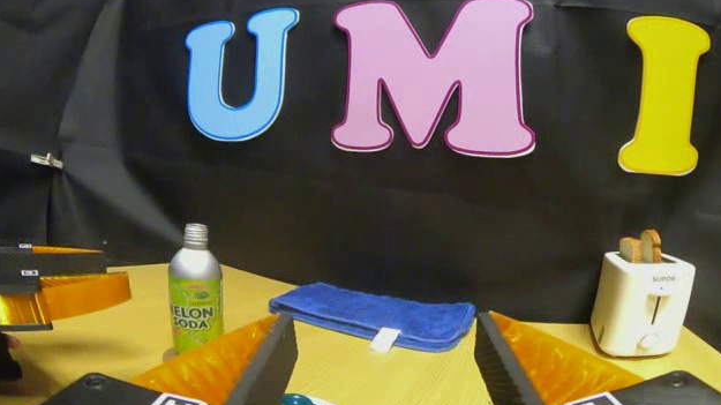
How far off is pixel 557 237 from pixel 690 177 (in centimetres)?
25.3

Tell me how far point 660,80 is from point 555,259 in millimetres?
372

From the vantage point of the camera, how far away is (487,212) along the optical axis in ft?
1.935

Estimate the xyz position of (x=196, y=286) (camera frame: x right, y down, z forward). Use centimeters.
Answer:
(-17.3, 10.5, 35.9)

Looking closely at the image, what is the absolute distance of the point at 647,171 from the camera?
44.0 cm

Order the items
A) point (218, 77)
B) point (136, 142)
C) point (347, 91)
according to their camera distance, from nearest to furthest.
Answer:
point (347, 91)
point (218, 77)
point (136, 142)

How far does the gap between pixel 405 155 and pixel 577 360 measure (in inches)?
21.99

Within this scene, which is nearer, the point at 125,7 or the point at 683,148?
the point at 683,148

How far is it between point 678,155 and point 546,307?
37.0 cm

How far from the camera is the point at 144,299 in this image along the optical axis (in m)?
0.570

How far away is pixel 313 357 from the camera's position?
469 millimetres

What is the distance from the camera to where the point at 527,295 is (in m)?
0.594

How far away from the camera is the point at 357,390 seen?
38.3 centimetres

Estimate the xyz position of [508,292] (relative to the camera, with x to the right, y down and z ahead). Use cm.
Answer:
(25.7, 18.8, 60.8)

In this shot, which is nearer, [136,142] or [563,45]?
[563,45]

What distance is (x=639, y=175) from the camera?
45.3cm

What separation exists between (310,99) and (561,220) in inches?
20.55

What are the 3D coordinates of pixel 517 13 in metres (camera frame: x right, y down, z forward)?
(0.257, -0.348, 0.498)

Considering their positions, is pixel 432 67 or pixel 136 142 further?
pixel 136 142

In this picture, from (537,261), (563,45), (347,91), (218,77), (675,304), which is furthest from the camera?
(218,77)

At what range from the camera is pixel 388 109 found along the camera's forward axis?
2.065 feet

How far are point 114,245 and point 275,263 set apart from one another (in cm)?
64.4

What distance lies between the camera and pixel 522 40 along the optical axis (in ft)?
1.660
